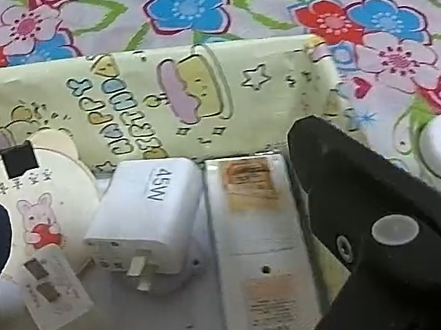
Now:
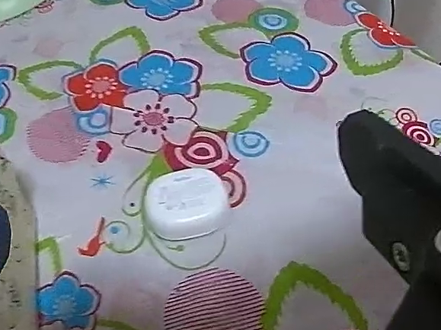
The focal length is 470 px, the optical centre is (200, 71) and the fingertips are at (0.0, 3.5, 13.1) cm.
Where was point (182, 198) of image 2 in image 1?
out of view
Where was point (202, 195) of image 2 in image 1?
out of view
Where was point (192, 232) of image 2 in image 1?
out of view
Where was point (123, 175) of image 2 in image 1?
[385, 113]
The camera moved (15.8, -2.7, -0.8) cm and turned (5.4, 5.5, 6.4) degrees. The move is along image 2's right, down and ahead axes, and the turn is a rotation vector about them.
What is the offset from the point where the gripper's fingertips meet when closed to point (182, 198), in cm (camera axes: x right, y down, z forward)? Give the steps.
In image 1: out of view, so can't triangulate
Depth by eye ≈ 28.1 cm
Right of the camera ≈ -1.1 cm
Down from the camera ≈ 7.8 cm
From the fingertips = (right, down, depth) - fingertips = (-1.1, 7.8, 28.1) - (0.0, 3.5, 13.1) = (-1.1, 4.3, 15.0) cm
Between the fingers? no
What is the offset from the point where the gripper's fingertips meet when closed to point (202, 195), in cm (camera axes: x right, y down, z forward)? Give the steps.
In image 1: out of view, so can't triangulate
Depth by eye ≈ 28.2 cm
Right of the camera ≈ 0.2 cm
Down from the camera ≈ 7.6 cm
From the fingertips = (right, down, depth) - fingertips = (0.2, 7.6, 28.2) - (0.0, 3.5, 13.1) = (0.2, 4.1, 15.1) cm
Between the fingers? no
